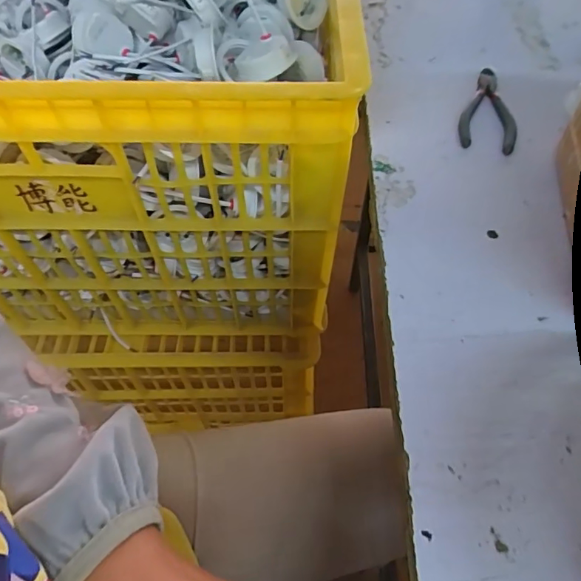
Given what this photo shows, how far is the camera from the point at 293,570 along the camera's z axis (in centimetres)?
42.1

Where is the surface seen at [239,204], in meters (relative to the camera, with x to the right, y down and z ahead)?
(-0.057, -0.095, 0.517)

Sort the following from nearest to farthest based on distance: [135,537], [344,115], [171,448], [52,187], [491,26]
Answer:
1. [135,537]
2. [344,115]
3. [171,448]
4. [52,187]
5. [491,26]

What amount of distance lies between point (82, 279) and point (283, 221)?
30.0 centimetres

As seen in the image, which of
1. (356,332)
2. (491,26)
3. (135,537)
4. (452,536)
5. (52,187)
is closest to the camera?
(135,537)

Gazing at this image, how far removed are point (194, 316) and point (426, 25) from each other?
1.654 ft

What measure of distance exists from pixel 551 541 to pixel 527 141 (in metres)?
0.341

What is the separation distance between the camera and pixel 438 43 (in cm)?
54.1

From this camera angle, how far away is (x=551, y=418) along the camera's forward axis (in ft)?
0.969

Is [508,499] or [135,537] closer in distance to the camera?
[135,537]

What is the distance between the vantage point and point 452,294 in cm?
34.9

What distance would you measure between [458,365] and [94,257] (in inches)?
18.21

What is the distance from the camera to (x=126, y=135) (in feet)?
1.385

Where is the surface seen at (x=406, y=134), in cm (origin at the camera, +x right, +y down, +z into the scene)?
(11.2, -15.0, 45.1)

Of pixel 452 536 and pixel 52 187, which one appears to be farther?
pixel 52 187

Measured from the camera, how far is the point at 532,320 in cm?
33.3

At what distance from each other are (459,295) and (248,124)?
0.767 ft

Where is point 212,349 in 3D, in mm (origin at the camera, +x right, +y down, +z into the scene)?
(-124, 94, 747)

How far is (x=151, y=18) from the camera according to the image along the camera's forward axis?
0.549 meters

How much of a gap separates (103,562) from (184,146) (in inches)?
14.32

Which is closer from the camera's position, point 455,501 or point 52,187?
point 455,501

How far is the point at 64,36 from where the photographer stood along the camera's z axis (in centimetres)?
61.4

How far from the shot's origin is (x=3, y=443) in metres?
0.225
